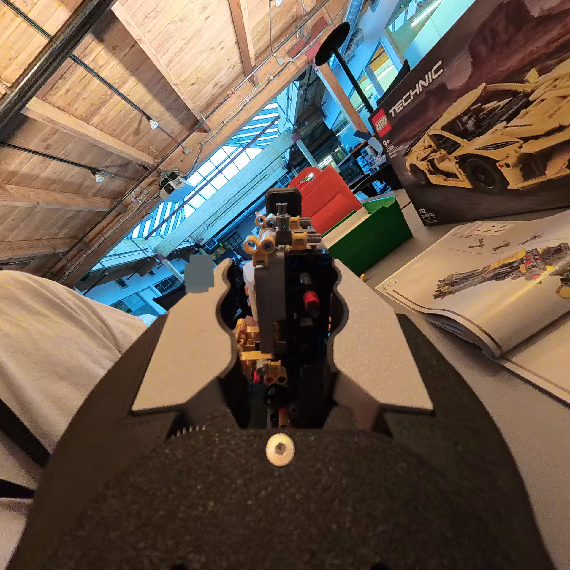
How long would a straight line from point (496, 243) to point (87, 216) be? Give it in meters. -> 5.762 m
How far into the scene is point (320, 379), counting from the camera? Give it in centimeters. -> 13.9 cm
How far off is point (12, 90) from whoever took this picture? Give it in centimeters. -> 195.2 cm
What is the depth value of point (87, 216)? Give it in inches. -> 172.5 in
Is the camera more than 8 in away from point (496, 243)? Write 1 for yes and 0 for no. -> 1
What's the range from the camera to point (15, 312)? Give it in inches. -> 11.6 in
